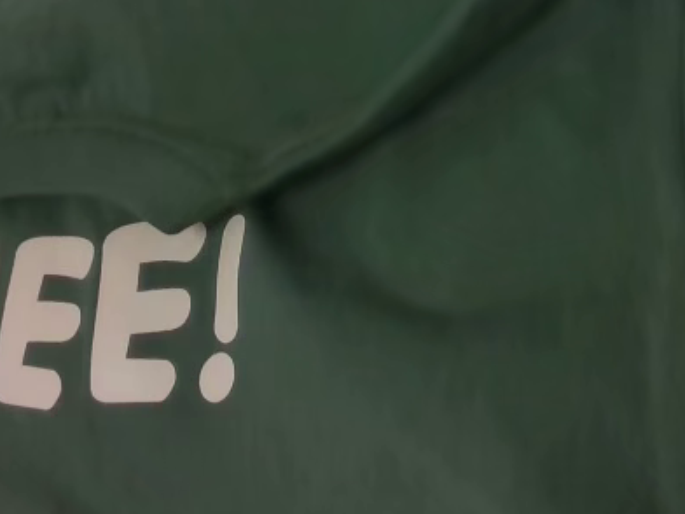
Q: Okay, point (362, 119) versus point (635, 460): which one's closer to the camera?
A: Point (635, 460).
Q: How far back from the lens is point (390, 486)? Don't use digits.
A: Twenty-six centimetres.
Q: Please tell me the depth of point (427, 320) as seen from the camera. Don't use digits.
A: Twenty-six centimetres.
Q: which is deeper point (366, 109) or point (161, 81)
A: Point (161, 81).
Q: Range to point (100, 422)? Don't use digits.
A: Thirty-two centimetres.
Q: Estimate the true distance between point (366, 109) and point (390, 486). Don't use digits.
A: Ten centimetres.
